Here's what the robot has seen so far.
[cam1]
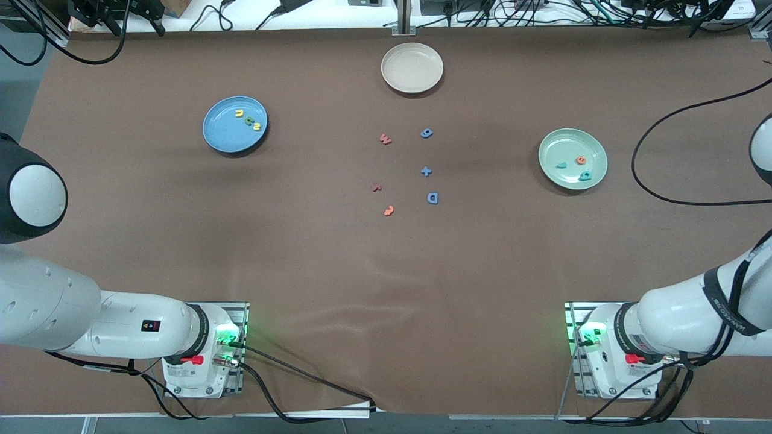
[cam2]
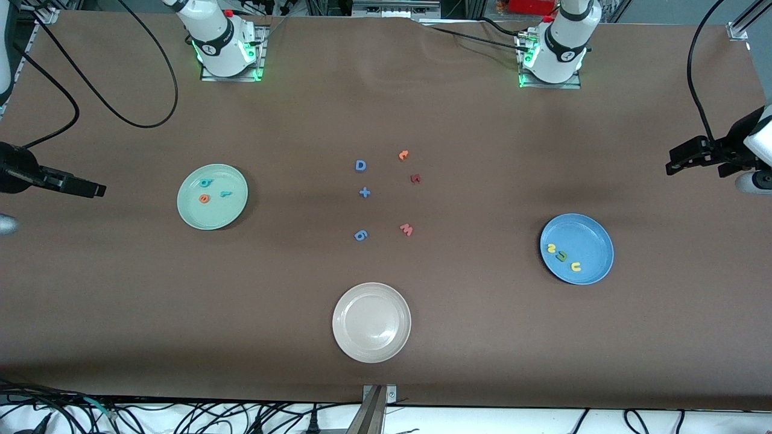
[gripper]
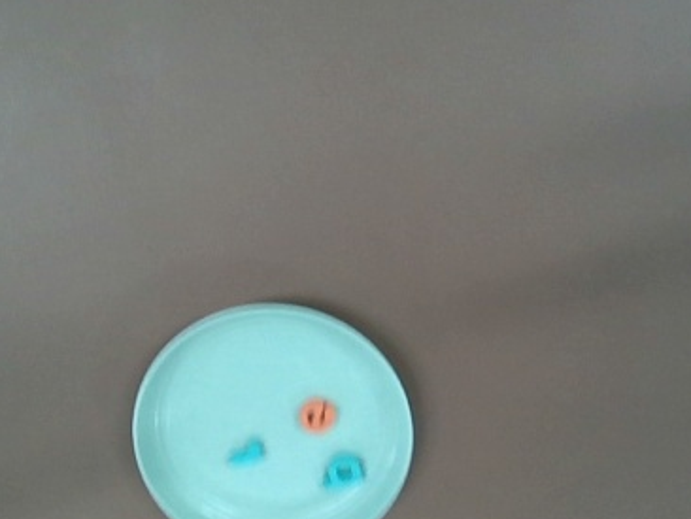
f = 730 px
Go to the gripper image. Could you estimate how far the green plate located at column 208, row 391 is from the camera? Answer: The range from the camera to the green plate located at column 208, row 391 is 51.4 centimetres.
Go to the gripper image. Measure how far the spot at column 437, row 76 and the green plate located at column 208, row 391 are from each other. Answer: The Euclidean distance from the spot at column 437, row 76 to the green plate located at column 208, row 391 measures 26.3 centimetres.
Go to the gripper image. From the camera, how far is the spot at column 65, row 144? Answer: The estimated depth of the spot at column 65, row 144 from the camera is 48.2 centimetres.
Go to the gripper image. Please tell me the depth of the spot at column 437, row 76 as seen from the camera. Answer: The spot at column 437, row 76 appears at a camera distance of 47.3 centimetres.
